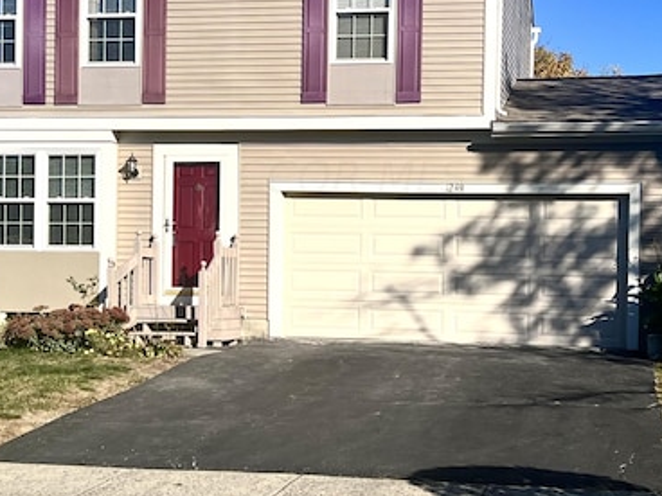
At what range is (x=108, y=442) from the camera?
9.10m

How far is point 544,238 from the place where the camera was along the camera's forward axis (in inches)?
573

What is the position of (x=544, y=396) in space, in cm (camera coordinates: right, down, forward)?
(220, 153, 1089)

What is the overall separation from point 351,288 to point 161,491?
7.95 m

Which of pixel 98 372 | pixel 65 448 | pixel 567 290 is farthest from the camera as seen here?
pixel 567 290

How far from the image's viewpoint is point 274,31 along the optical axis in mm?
15048

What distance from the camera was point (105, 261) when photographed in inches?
610

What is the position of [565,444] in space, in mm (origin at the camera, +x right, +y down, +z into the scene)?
(1966, 1644, 8841)

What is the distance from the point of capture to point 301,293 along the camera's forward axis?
15351 millimetres

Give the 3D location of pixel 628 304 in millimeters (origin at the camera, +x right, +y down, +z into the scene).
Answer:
(4020, 762, 14114)

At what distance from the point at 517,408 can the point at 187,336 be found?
555cm

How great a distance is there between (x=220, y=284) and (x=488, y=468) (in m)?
7.11

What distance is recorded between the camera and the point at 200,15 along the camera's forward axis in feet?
50.1

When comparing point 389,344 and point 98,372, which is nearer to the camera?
point 98,372

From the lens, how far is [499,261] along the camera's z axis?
580 inches

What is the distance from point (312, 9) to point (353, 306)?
433cm

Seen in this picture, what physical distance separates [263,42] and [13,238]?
188 inches

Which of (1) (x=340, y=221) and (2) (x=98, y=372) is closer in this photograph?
(2) (x=98, y=372)

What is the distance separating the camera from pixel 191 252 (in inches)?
610

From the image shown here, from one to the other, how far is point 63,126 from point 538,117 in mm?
6999

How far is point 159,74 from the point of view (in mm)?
15371

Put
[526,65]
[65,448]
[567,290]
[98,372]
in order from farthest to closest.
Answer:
[526,65] → [567,290] → [98,372] → [65,448]
